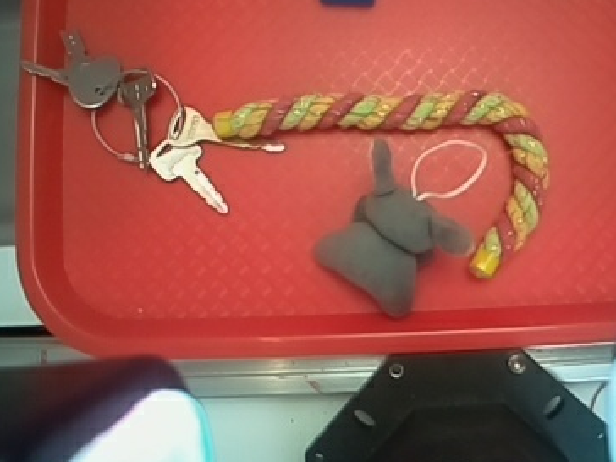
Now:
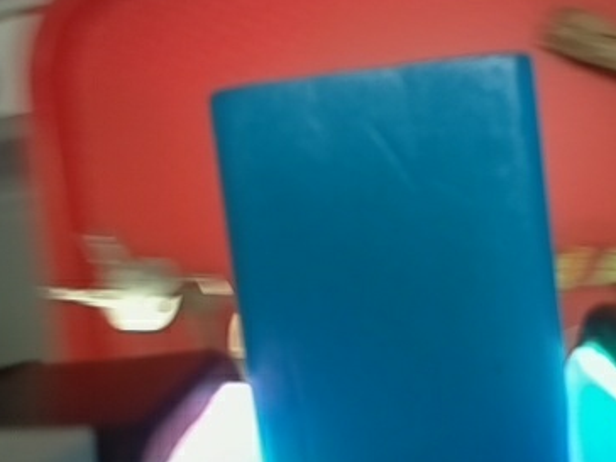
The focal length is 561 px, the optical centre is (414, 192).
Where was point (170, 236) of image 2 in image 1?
[121, 43]
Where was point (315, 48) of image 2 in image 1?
out of view
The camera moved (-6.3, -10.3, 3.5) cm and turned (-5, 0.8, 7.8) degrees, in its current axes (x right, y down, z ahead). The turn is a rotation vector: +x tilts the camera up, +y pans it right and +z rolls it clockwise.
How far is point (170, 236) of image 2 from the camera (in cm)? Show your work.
Match in image 1: (121, 43)
Lens distortion: too large to triangulate
Depth: about 25.0 cm
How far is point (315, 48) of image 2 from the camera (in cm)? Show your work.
Match in image 1: out of view, so can't triangulate
Depth: about 25.3 cm
